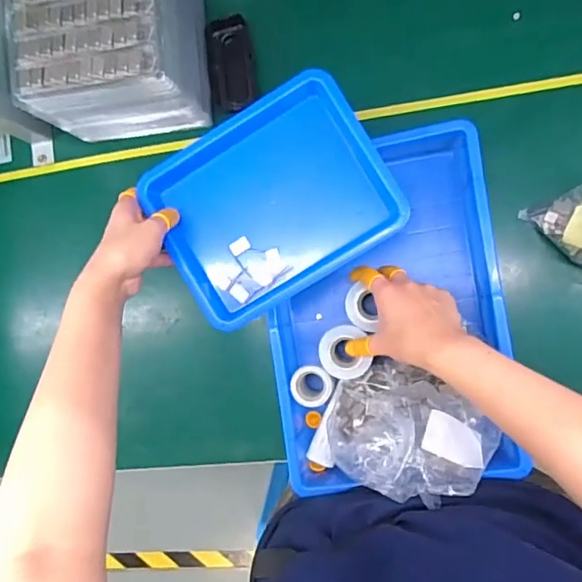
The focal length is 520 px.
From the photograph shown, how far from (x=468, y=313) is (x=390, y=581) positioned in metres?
0.37

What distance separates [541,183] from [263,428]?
472mm

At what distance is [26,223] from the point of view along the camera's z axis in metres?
0.72

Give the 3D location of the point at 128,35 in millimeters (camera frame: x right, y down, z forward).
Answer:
(-156, -245, 501)

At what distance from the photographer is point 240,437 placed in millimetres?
651

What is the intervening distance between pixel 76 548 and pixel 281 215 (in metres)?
0.32

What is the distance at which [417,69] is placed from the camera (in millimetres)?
621

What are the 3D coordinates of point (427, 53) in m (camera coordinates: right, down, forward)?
(0.162, -0.281, 0.617)

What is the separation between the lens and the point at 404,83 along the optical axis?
627 millimetres

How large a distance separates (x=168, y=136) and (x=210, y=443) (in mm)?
387

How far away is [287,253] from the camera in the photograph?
1.676 ft

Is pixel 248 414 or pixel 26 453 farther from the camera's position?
pixel 248 414

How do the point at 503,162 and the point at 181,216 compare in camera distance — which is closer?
the point at 181,216

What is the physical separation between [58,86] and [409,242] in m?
0.41

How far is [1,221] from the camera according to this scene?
71.3cm

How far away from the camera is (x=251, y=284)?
0.52m

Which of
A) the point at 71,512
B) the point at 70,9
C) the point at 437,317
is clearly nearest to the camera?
the point at 71,512

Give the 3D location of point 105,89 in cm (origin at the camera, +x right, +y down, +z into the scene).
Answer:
(-18.6, -20.2, 52.2)

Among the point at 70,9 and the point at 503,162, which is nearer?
the point at 70,9

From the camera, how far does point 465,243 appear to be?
0.59m

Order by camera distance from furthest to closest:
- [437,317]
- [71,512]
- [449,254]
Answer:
[449,254], [437,317], [71,512]

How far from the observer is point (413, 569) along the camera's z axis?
0.31 m

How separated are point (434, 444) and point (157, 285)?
0.38 meters
